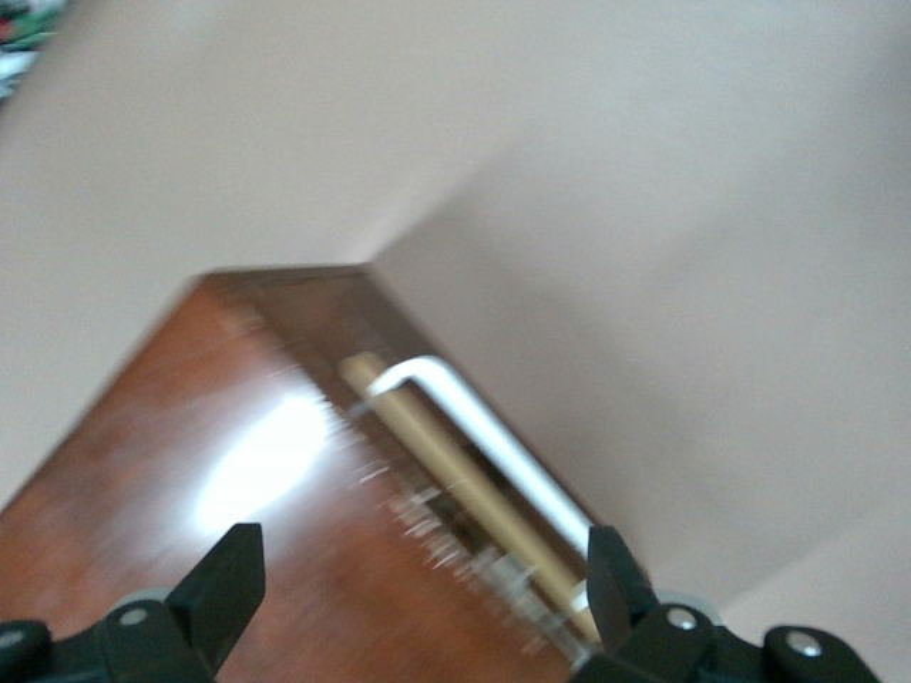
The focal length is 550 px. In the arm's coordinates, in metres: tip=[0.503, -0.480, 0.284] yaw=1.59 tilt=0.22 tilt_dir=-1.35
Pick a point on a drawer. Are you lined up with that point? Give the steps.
Drawer: pixel (443, 470)
Going straight down, the gripper lands at: (493, 433)
Error right in the picture ≈ -0.025 m
Error up in the picture ≈ -0.020 m
Picture right, in the arm's axes = (cos(yaw), sin(yaw)) = (cos(1.59), sin(1.59)) = (-0.019, 1.000)
Picture up, in the arm's axes = (-sin(yaw), cos(yaw)) = (-1.000, -0.019)
Move = error right × picture right + error up × picture up = -0.025 × (-0.019, 1.000) + (-0.020) × (-1.000, -0.019) = (0.020, -0.025) m
New position = tip + move = (0.503, -0.480) + (0.020, -0.025) = (0.523, -0.505) m
Distance to move = √(0.020² + (-0.025)²) = 0.032 m
Lined up (within 0.02 m)? 0.032 ≥ 0.02, so no
